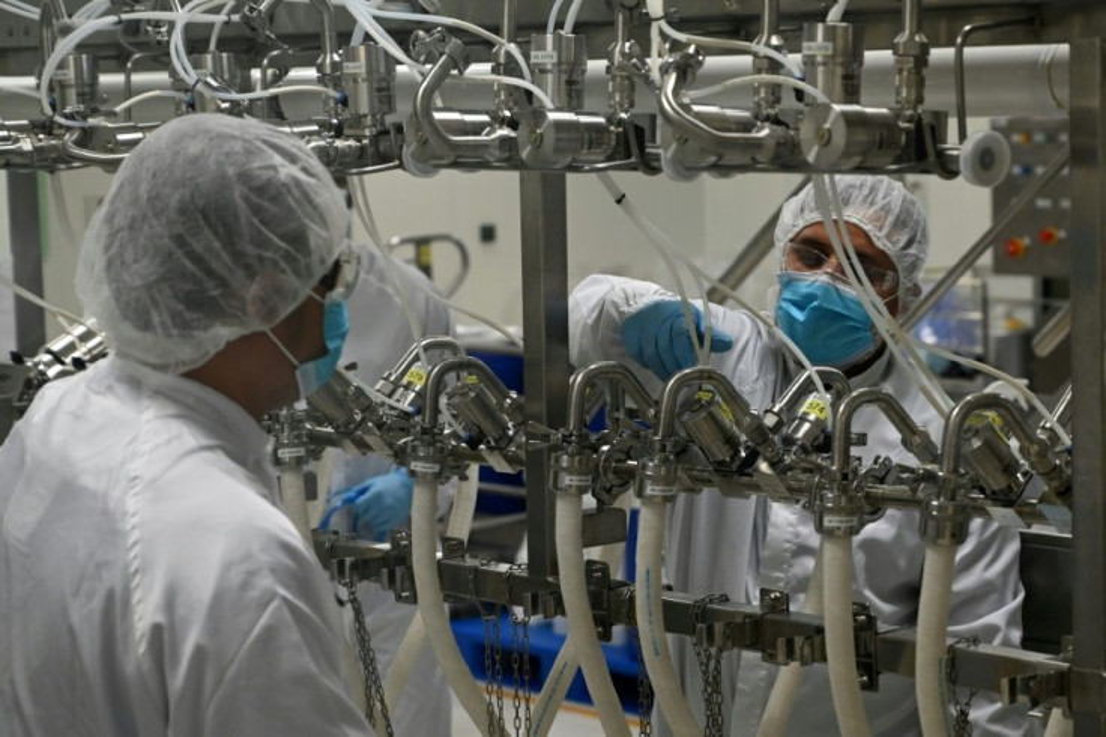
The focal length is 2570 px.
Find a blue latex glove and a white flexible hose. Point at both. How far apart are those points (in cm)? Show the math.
Blue latex glove: at (667, 337), depth ≈ 428.0 cm
White flexible hose: at (435, 602), depth ≈ 408.3 cm
Difference in the image plane ≈ 56.8 cm
Depth difference = 428.0 - 408.3 = 19.7 cm
Total distance = √(difference in the image plane² + depth difference²) = √(56.8² + 19.7²) = 60.1 cm
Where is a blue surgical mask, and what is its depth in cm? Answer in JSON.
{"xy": [332, 342], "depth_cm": 363.7}
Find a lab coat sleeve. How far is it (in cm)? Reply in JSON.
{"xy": [633, 295], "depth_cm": 440.2}
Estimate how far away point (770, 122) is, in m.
3.49
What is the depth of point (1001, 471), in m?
3.60
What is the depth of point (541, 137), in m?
3.62
